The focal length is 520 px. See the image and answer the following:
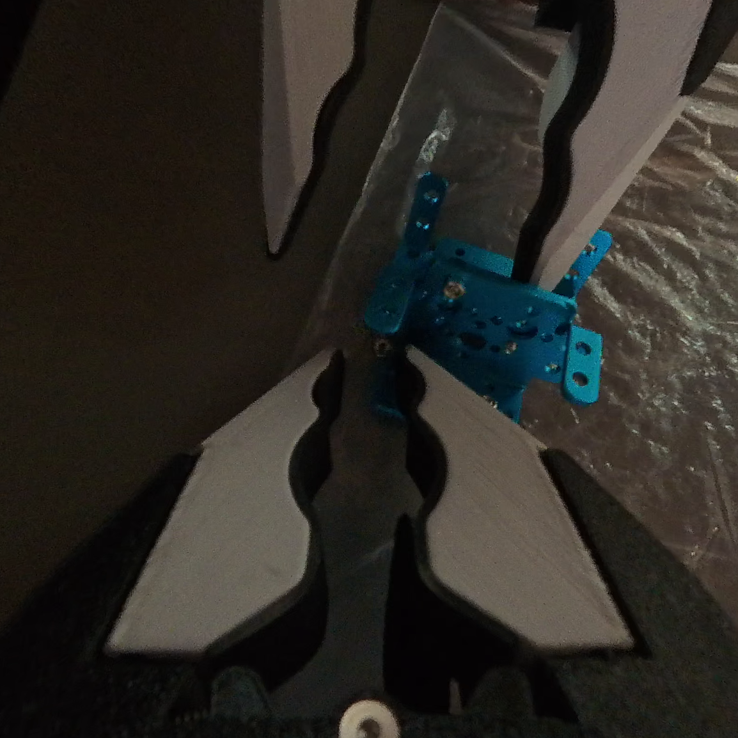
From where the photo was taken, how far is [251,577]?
0.070 m

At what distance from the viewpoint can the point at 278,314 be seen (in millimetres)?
164

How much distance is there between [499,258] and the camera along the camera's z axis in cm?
15.9

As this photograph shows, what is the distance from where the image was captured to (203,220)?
0.560 ft

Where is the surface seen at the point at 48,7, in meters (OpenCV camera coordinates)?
(-0.111, -0.124, 0.189)

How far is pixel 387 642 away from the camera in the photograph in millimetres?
138

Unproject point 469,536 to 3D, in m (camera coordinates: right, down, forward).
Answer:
(0.015, 0.026, 0.076)

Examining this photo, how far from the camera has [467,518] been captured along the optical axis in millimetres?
79

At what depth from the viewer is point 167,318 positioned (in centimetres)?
16.1

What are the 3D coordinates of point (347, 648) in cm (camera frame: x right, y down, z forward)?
(-0.6, 7.8, 13.7)

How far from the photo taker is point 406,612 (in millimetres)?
141

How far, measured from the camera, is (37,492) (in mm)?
144
